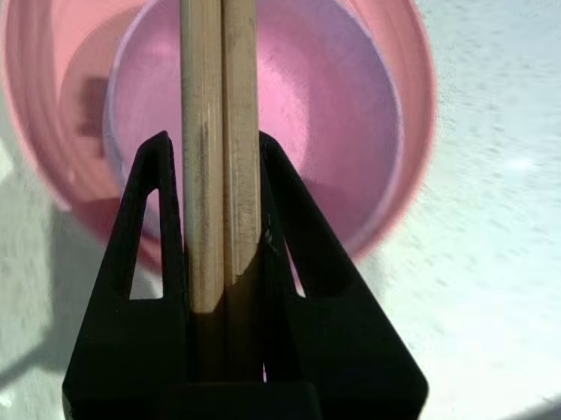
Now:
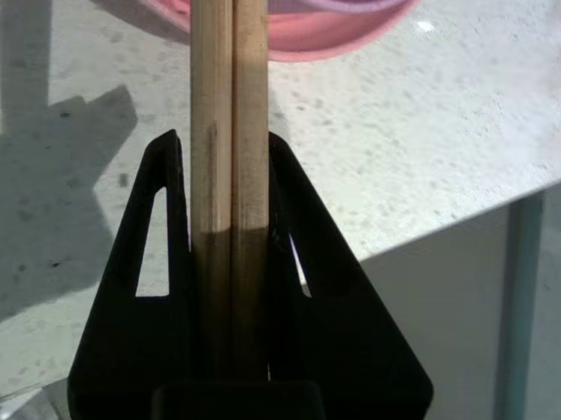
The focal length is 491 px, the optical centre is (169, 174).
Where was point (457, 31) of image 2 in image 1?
[485, 211]
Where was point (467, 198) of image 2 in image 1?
[552, 374]
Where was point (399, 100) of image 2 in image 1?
[432, 286]
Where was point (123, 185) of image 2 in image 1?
hidden
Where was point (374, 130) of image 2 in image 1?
[409, 319]
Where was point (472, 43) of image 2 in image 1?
[508, 218]
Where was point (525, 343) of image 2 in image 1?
out of view
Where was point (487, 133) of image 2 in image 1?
[558, 302]
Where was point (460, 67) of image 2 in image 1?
[499, 243]
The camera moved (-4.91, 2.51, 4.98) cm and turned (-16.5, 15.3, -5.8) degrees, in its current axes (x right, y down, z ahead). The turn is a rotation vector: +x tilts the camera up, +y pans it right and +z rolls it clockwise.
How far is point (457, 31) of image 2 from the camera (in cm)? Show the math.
Same point in image 1: (485, 211)
Lens distortion: small
Corrected for the turn = (485, 211) rotated by (16.5, -15.3, 5.8) degrees = (328, 94)
Disparity in x = 328 - 457 = -129 px
Pixels from centre = 328 - 169 = 159 px
Depth = (focal length · move right - pixels from centre · move ahead) / disparity = (491 · (-4.91) - 159 · 4.98) / (-129) = (-2410.81 - 791.82) / (-129) = -3202.63 / (-129) = 24.8 cm
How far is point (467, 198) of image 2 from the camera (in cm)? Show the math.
Same point in image 1: (552, 374)
Lens distortion: too large to triangulate
Estimated depth ≈ 27.1 cm
